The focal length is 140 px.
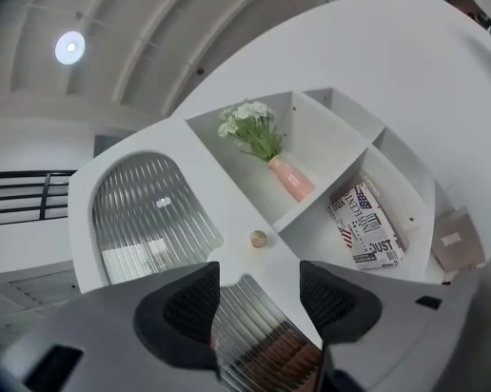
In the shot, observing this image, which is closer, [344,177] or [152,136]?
[152,136]

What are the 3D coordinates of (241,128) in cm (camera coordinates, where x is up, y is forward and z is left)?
(15.7, 31.8, 1.2)

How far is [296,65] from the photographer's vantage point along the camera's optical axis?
674mm

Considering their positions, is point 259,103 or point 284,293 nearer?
point 284,293

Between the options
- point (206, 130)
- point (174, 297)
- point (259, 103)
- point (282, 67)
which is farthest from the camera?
point (282, 67)

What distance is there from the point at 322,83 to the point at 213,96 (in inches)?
39.20

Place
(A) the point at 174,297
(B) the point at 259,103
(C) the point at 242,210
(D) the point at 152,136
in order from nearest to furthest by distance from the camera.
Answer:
(A) the point at 174,297, (C) the point at 242,210, (D) the point at 152,136, (B) the point at 259,103

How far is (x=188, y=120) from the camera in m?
0.30

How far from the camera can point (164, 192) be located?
207 millimetres

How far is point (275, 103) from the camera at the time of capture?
16.67 inches

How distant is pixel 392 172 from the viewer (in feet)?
0.93

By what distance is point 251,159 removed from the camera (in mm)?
553

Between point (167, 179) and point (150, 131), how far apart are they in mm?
140

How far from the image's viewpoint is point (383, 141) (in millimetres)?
434

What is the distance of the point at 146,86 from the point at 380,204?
4.95m

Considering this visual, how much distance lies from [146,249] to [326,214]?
51.6cm

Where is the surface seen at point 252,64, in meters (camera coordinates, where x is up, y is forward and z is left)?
(1.077, 0.920, -0.036)

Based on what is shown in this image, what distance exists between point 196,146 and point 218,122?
0.480 ft

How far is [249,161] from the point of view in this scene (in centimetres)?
54.6

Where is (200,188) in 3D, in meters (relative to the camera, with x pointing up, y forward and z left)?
(0.012, 0.209, 0.067)

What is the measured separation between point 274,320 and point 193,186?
0.21 metres

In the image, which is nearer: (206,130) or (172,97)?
(206,130)

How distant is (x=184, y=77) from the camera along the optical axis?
3208 mm
